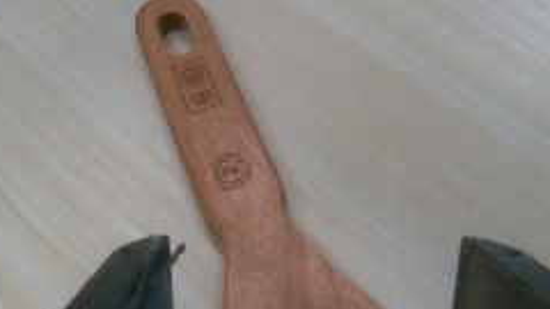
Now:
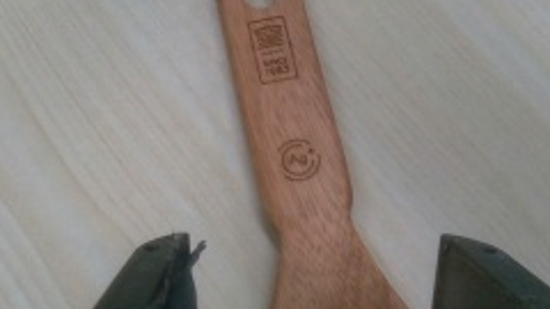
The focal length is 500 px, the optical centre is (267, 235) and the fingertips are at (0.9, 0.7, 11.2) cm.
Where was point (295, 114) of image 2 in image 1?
[223, 133]
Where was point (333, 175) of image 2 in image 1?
[264, 178]
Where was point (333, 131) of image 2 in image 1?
[259, 142]
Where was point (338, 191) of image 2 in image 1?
[270, 191]
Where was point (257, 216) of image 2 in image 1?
[202, 229]
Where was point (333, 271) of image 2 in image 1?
[276, 262]
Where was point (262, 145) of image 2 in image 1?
[196, 164]
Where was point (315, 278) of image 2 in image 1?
[260, 271]
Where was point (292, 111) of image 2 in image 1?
[219, 131]
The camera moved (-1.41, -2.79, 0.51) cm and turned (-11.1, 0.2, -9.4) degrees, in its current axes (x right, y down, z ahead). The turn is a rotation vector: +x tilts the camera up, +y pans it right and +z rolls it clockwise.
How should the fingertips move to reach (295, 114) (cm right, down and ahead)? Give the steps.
Match in image 1: (223, 133)
Lens distortion: small
With the camera's turn undone = (223, 133) rotated by (11.1, -0.2, 9.4) degrees = (245, 20)
Parallax in y = 20 - 114 = -94 px
Pixels from centre = 20 - 235 = -215 px
Depth = (focal length · move down - pixels from centre · move ahead) / parallax = (500 · (-2.79) - (-215) · 0.51) / (-94) = (-1395 - (-109.65)) / (-94) = -1285.35 / (-94) = 13.7 cm
Right of the camera = (x - centre x) · depth / focal length = (295 - 267) · 13.7 / 500 = 0.8 cm
Down from the camera = (y - centre y) · depth / focal length = (114 - 235) · 13.7 / 500 = -3.3 cm
Offset = (right, down, depth) - fingertips = (0.8, -3.3, 13.7) - (0.9, 0.7, 11.2) = (-0.1, -4.0, 2.5) cm
Between the fingers? no
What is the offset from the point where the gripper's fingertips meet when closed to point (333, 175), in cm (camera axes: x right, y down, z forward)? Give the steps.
Match in image 1: (264, 178)
Lens distortion: small
With the camera's turn undone = (264, 178) rotated by (11.1, -0.2, 9.4) degrees = (280, 77)
Parallax in y = 77 - 175 = -98 px
Pixels from centre = 77 - 235 = -158 px
Depth = (focal length · move down - pixels from centre · move ahead) / parallax = (500 · (-2.79) - (-158) · 0.51) / (-98) = (-1395 - (-80.58)) / (-98) = -1314.42 / (-98) = 13.4 cm
Right of the camera = (x - centre x) · depth / focal length = (333 - 267) · 13.4 / 500 = 1.8 cm
Down from the camera = (y - centre y) · depth / focal length = (175 - 235) · 13.4 / 500 = -1.6 cm
Offset = (right, down, depth) - fingertips = (1.8, -1.6, 13.4) - (0.9, 0.7, 11.2) = (0.9, -2.3, 2.2) cm
Between the fingers? no
